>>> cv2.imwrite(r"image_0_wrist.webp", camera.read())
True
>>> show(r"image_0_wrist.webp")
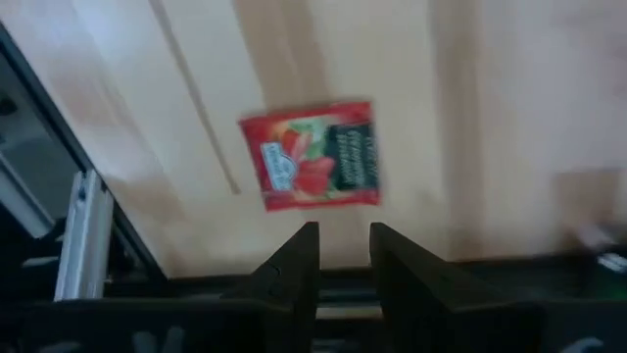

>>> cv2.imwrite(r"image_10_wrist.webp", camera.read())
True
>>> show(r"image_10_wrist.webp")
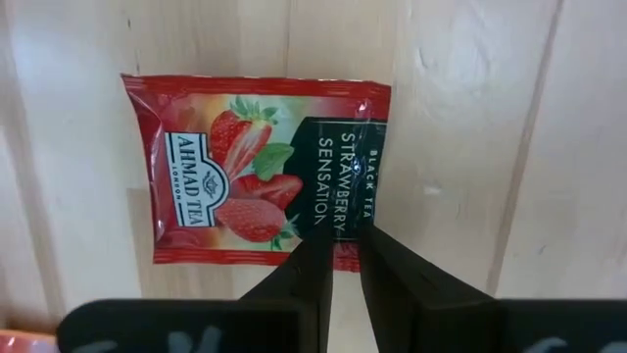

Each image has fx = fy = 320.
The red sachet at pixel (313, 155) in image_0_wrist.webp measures 7.5 centimetres across.
